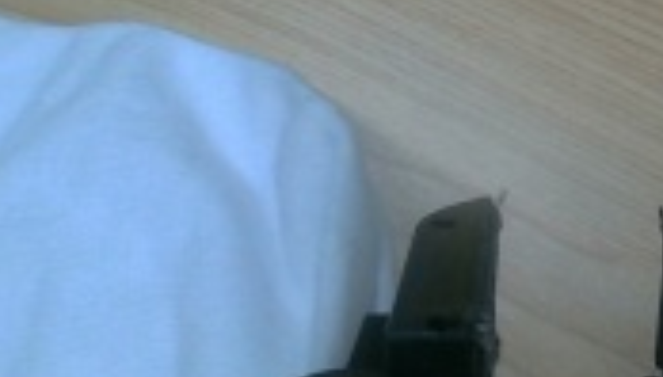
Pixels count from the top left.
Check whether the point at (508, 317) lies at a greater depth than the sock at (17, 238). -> Nope
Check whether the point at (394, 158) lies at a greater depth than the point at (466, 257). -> Yep
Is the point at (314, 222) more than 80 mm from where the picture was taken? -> Yep
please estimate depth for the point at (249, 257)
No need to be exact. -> About 159 mm
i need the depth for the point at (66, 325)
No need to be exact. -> About 162 mm
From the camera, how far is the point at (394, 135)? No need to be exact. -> About 171 mm
